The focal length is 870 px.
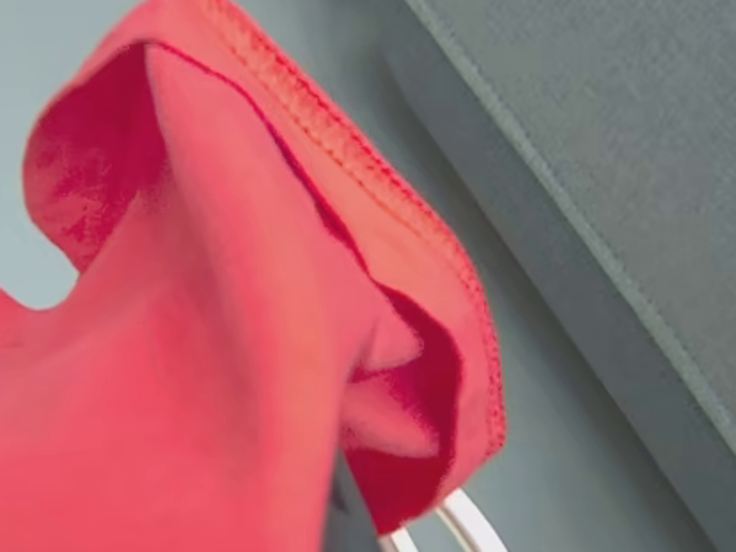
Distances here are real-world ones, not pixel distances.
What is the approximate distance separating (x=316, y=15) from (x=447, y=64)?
182 mm

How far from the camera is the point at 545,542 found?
0.494 meters

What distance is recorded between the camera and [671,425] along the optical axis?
0.452 meters

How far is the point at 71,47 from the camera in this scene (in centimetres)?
54.1

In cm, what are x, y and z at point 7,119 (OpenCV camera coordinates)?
(-21.2, -9.3, 49.7)

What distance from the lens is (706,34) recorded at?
36.4cm

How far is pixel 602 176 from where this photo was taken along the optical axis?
1.387ft

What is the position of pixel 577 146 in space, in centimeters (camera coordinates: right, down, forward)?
(9.8, -6.1, 42.9)

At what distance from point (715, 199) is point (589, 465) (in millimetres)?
204

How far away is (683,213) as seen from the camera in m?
0.394

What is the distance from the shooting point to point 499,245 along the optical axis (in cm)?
57.5

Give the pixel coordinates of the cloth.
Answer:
(43, 485)

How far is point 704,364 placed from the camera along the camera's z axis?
410 mm

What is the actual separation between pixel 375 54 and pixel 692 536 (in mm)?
377
